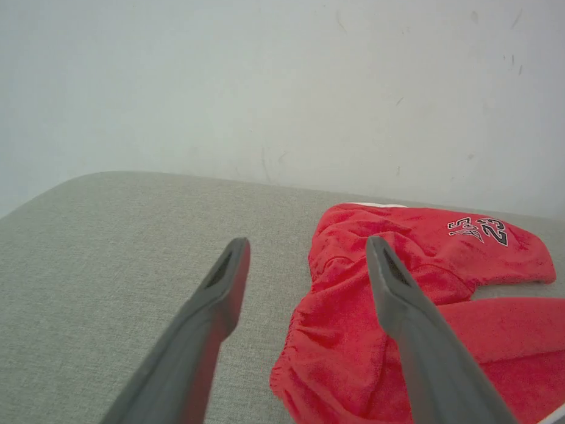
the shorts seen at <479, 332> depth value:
20.0 cm.
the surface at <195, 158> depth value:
61.8 cm.
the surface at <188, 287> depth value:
26.6 cm.
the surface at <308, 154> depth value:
57.1 cm.
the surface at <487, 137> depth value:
49.1 cm.
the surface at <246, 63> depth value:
50.1 cm.
